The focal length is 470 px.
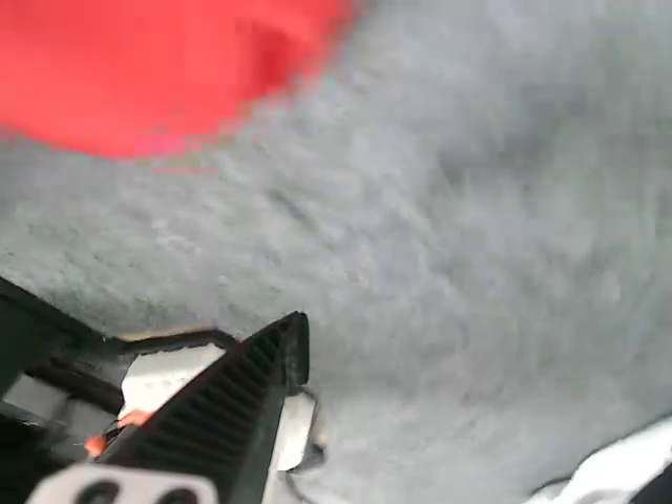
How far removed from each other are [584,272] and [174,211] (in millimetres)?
157

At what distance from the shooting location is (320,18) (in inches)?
5.15

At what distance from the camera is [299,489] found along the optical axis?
13.38 inches

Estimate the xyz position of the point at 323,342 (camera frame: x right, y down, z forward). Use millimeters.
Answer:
(-11, 43, 225)

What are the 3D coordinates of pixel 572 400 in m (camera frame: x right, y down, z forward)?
(0.109, 0.071, 0.228)

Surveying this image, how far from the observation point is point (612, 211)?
0.519 feet

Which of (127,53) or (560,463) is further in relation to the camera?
(560,463)

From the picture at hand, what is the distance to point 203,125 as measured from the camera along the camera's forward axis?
0.519 ft

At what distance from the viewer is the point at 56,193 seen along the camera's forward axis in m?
0.19

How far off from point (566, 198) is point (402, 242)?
58 millimetres

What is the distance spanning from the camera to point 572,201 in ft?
0.52

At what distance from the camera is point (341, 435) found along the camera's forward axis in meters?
0.28

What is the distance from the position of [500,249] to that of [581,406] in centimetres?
11.0

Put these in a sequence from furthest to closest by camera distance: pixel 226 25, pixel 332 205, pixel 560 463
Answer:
pixel 560 463 > pixel 332 205 > pixel 226 25

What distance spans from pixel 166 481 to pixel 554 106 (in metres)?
0.13

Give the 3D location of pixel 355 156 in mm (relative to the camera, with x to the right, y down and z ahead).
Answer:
(3, -32, 158)

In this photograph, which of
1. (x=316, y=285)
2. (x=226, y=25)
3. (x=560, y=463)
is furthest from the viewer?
(x=560, y=463)

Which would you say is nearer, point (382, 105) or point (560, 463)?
point (382, 105)

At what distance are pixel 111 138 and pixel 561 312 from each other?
0.599 ft

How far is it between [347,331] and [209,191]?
8.8 centimetres

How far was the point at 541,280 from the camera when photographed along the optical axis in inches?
7.17

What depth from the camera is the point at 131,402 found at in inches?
10.00

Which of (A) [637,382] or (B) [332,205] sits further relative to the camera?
(A) [637,382]
